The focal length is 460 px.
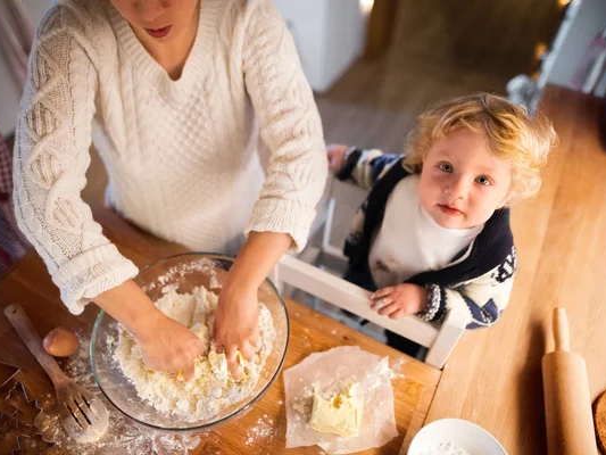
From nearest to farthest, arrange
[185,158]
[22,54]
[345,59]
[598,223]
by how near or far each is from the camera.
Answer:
[185,158] → [598,223] → [22,54] → [345,59]

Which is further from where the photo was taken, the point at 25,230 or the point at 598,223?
the point at 598,223

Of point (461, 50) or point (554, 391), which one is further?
point (461, 50)

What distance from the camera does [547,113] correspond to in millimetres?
1305

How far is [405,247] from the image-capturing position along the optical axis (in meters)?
0.99

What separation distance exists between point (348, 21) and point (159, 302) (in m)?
2.32

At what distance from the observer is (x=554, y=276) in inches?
38.3

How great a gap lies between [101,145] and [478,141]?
68cm

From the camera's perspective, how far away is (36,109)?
2.16 feet

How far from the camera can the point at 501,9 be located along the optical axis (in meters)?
3.12

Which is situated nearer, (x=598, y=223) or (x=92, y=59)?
(x=92, y=59)

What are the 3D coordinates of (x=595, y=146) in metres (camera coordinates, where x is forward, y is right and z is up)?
(1.24, 0.78, 0.22)

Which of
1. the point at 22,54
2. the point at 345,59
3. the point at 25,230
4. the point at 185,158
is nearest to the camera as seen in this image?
the point at 25,230

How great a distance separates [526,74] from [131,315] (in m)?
2.68

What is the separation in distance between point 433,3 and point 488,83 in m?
0.91

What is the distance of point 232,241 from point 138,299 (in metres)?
0.40

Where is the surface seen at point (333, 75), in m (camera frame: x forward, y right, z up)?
(2.76, 0.18, 0.92)

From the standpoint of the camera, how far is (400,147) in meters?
2.38

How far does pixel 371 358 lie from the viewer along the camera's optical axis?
0.80 meters

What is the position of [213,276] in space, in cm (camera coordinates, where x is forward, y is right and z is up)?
(87, -17, -9)

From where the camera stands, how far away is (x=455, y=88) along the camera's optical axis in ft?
8.62

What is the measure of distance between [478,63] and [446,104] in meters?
2.22

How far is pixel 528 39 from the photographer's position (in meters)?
2.93
